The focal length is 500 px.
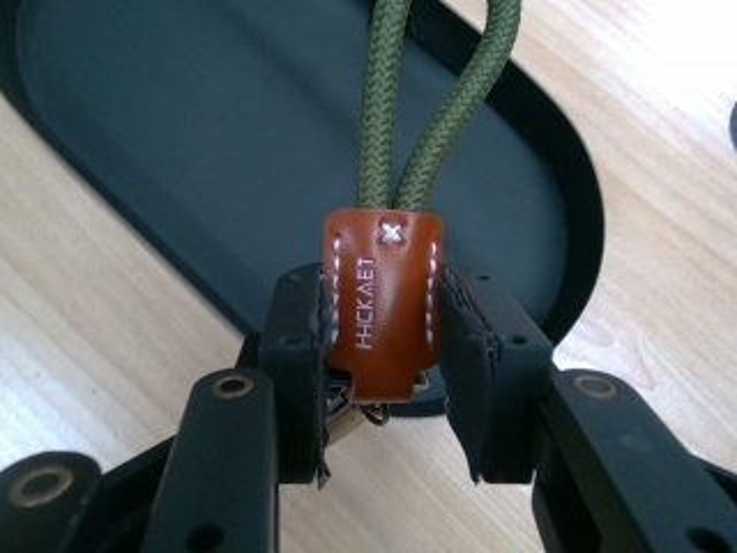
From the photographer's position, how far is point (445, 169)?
0.753 ft

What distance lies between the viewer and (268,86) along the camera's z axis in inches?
9.10

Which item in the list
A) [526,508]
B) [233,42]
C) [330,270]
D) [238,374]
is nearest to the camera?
[238,374]

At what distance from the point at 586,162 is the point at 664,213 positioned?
2.22 inches

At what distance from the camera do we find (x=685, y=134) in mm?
237

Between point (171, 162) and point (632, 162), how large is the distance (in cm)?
21.1

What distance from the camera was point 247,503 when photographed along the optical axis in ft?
0.17

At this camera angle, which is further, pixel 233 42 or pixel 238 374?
pixel 233 42

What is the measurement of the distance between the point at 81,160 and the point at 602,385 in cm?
23.4

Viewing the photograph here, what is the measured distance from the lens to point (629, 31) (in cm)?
24.2

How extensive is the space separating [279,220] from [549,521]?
176 mm

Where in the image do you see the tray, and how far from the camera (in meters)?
(201,139), 0.227 meters

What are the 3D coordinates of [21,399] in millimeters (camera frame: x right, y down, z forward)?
(-151, 54, 209)

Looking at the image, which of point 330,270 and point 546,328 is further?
point 546,328

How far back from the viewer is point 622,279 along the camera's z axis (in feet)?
0.75

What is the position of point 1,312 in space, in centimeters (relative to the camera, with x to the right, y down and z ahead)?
(-16.4, 1.6, 21.3)

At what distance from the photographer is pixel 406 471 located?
8.38 inches

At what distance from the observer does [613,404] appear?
0.07 meters
